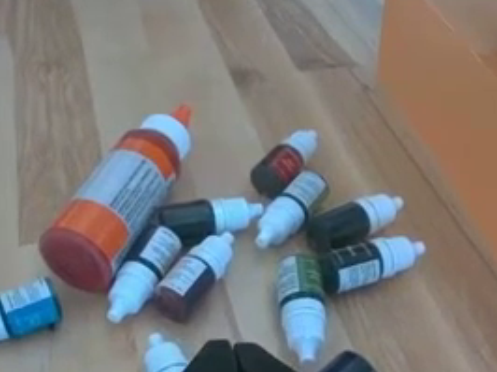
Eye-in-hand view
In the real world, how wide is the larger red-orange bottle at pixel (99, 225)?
It measures about 0.031 metres.
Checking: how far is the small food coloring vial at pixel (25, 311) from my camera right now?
That's 0.244 metres.
